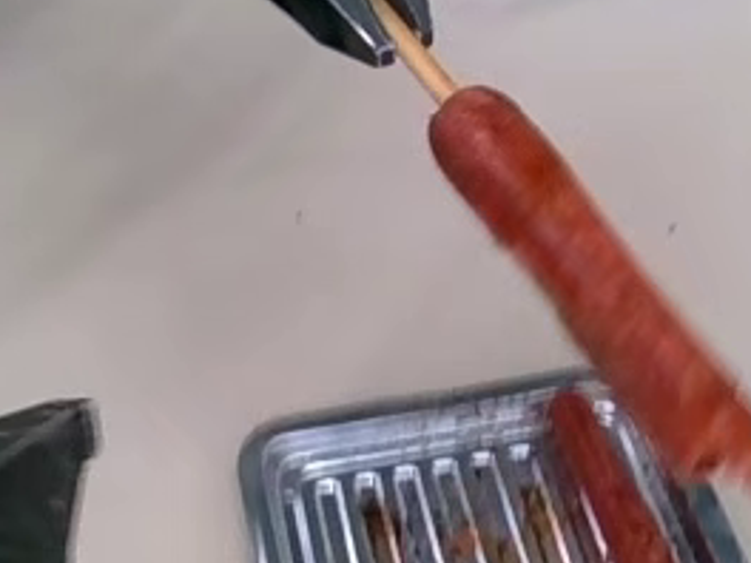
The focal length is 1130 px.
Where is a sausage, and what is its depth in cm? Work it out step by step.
Location: (493, 154)
Edges: (577, 340), (652, 283)
Size in pixels = sqrt((652 - 577)^2 + (340 - 283)^2) = 94 px
True size ≈ 1.4 cm
Distance from the camera = focal length * true size / size in pixels = 1130 * 1.4 / 94 = 16.8 cm
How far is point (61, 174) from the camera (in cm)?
42.1
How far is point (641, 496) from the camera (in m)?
0.326
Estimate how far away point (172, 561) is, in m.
0.322
